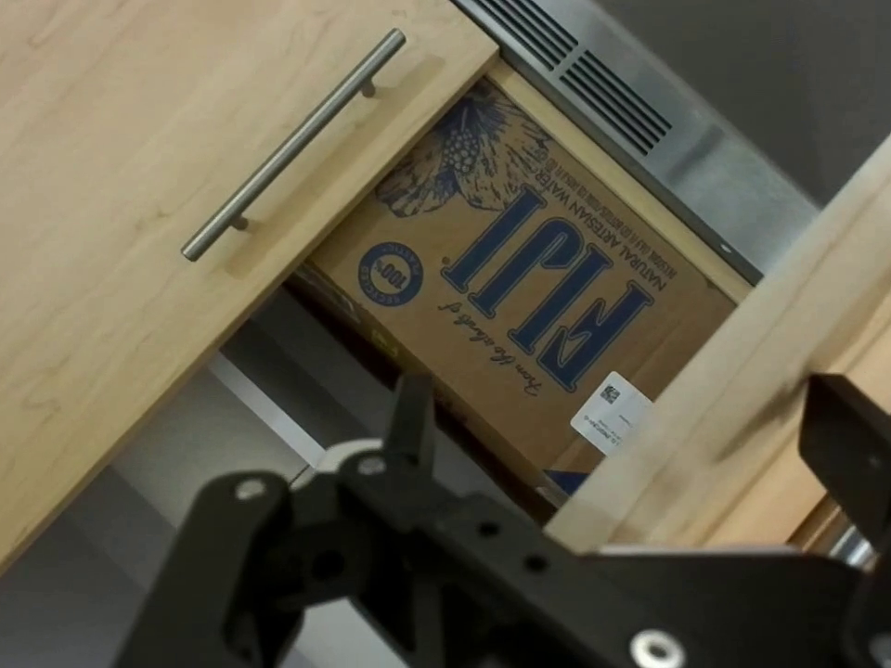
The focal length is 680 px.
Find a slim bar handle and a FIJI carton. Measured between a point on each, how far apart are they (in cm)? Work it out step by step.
Slim bar handle: at (295, 143), depth ≈ 43.1 cm
FIJI carton: at (526, 269), depth ≈ 48.7 cm
Offset across the image ≈ 16.6 cm
Depth offset = 48.7 - 43.1 = 5.6 cm
Straight-line distance = √(offset across the image² + depth offset²) = √(16.6² + 5.6²) = 17.5 cm
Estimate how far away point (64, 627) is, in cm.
63.9
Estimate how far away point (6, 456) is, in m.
0.43
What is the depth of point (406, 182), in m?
0.49
